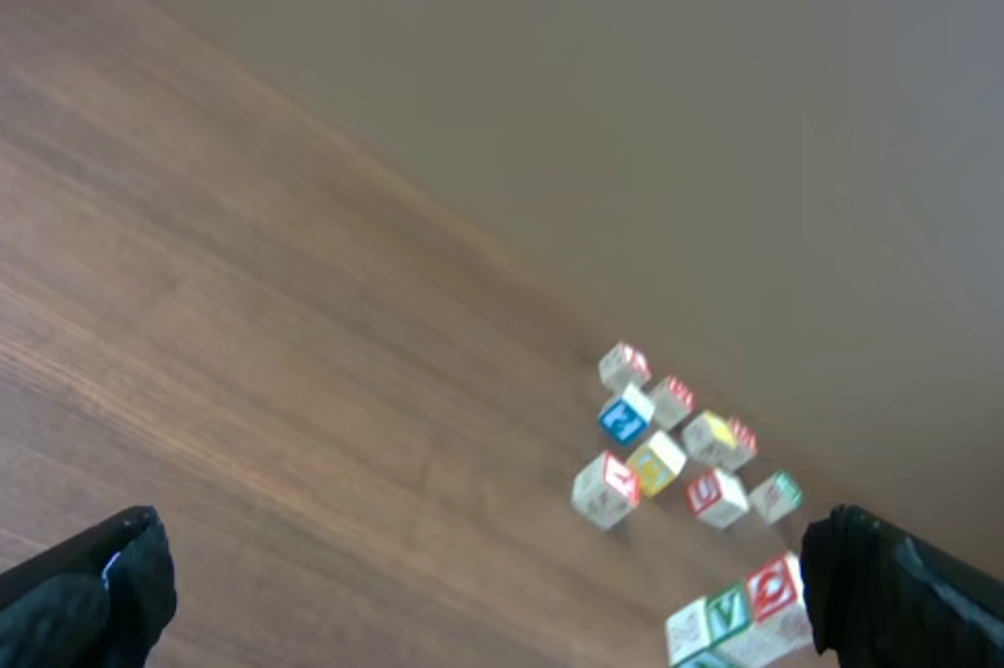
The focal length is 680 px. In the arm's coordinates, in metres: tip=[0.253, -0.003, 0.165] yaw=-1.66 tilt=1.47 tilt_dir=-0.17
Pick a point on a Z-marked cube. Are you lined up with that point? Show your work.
Z-marked cube: at (606, 488)
Spot straight below the gripper: below the picture
Error right in the picture ≈ 0.200 m
Error up in the picture ≈ 0.225 m
Picture right, in the arm's axes = (cos(yaw), sin(yaw)) = (cos(-1.66), sin(-1.66)) = (-0.089, -0.996)
Picture up, in the arm's axes = (-sin(yaw), cos(yaw)) = (0.996, -0.089)
Move = error right · picture right + error up · picture up = 0.200 · (-0.089, -0.996) + 0.225 · (0.996, -0.089) = (0.206, -0.219) m
Target = tip + move = (0.253, -0.003) + (0.206, -0.219) = (0.459, -0.222) m
Distance to move = √(0.206² + (-0.219)²) = 0.301 m
Lined up (within 0.02 m)? 0.301 ≥ 0.02, so no
